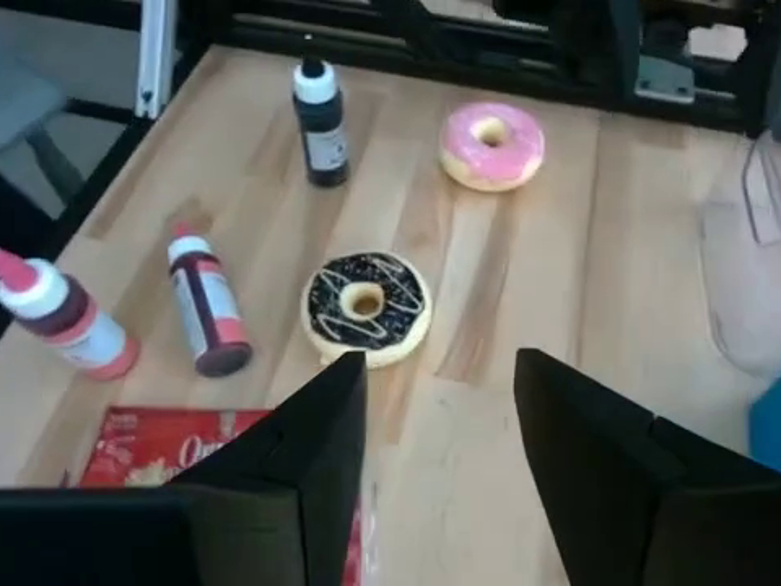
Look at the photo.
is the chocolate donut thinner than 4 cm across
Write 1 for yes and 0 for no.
0
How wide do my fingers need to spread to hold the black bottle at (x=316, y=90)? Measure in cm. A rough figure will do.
3
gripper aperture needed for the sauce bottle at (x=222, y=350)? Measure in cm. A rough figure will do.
3
